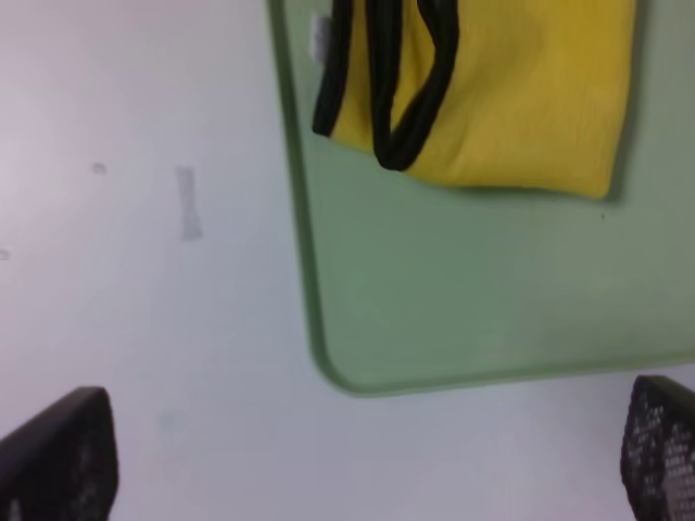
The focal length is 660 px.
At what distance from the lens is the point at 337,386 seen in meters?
0.391

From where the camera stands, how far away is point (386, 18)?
327 mm

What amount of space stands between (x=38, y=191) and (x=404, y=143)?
209 mm

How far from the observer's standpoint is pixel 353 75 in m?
0.348

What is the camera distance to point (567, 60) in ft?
1.115

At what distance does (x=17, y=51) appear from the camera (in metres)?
0.372

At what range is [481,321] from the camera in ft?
1.284

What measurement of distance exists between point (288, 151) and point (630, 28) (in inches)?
7.55

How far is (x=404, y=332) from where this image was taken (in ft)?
1.280

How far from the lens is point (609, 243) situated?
0.392m

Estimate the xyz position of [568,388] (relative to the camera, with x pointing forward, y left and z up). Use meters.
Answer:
(0.397, -0.130, -0.076)

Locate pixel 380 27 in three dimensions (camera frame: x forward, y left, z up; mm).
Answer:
(330, -15, 116)

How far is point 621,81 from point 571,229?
0.088 m

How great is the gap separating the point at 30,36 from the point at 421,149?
22.8 centimetres

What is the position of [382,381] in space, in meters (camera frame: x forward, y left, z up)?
(0.391, -0.019, -0.071)

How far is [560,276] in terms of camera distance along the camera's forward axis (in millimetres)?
392

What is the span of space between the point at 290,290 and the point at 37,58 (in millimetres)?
191

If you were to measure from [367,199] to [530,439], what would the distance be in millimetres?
173
